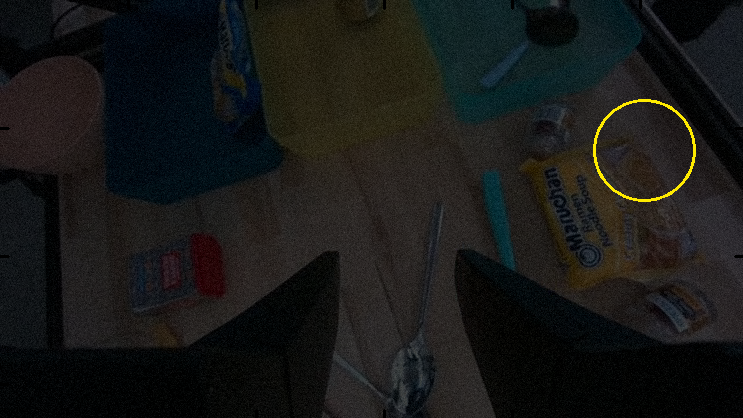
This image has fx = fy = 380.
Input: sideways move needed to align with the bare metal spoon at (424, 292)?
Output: Right 0.043 m.
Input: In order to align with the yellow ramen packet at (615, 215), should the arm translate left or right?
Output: Right.
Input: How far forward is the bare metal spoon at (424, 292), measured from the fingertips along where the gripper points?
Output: 0.227 m.
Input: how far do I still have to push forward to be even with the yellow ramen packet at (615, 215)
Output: 0.215 m.
